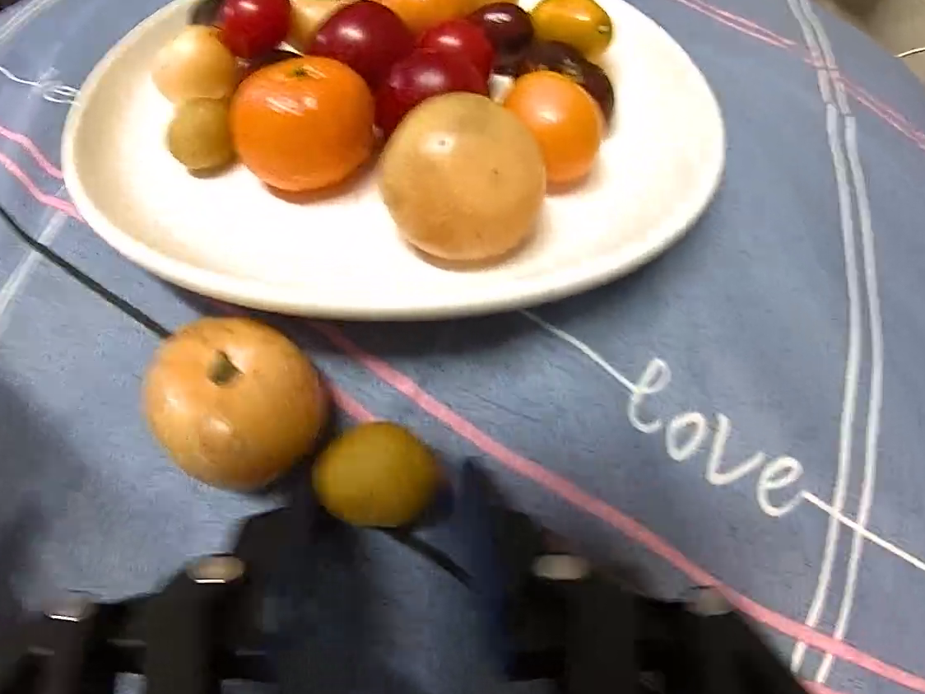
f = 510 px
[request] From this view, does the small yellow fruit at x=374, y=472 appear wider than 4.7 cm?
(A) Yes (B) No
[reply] B
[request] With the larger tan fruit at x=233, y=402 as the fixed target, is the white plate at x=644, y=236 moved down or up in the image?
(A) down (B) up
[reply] A
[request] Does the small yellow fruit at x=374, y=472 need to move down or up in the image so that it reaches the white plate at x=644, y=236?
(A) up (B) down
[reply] A
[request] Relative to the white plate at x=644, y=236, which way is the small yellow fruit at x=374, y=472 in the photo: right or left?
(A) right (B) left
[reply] B
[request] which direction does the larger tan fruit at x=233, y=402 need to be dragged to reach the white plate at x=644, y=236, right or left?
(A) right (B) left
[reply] A
